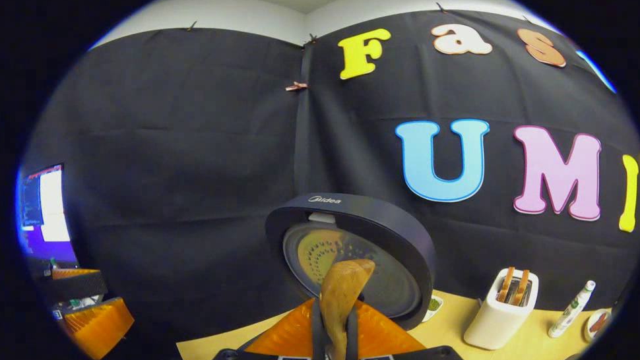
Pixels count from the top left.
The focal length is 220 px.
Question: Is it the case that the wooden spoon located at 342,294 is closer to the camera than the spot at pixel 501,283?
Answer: yes

